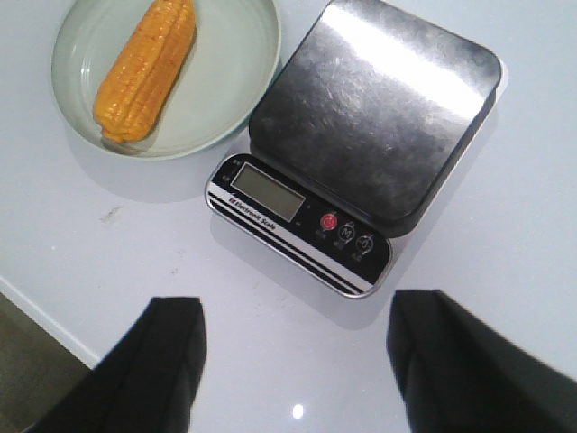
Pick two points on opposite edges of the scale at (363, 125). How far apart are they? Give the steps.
Actual span ≈ 19.5 cm
Edge pixels: (281, 253), (430, 24)
Apparent span = √((430 - 281)² + (253 - 24)²) = 273 px
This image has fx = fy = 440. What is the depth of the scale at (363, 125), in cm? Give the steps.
Distance = focal length × actual span / apparent span = 440 × 19.5 / 273 = 31.4 cm
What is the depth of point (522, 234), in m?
0.312
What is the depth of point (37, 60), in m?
0.416
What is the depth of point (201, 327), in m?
0.107
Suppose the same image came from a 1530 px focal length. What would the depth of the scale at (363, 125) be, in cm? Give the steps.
Distance = focal length × actual span / apparent span = 1530 × 19.5 / 273 = 109.3 cm
